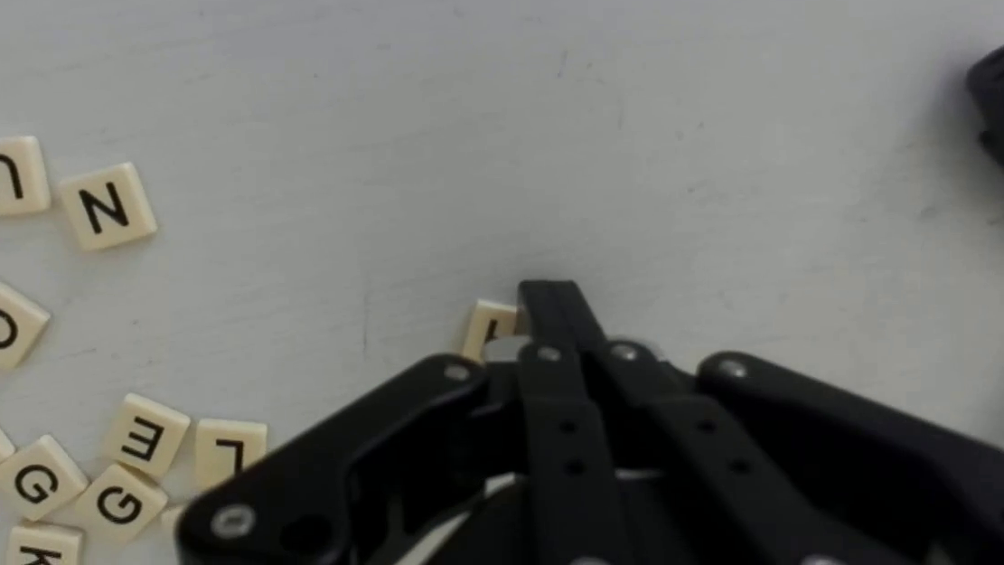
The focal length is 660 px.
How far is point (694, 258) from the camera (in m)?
0.178
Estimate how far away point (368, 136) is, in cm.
16.8
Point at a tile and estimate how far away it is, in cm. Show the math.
Pixel: (101, 195)
Opposite edges: (69, 220), (144, 195)
Size in pixels = √((144 − 69)² + (220 − 195)²) = 79 px
Real size ≈ 2.0 cm
Distance from the camera = focal length × real size / size in pixels = 660 × 2.0 / 79 = 16.7 cm
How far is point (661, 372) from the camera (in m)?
0.121
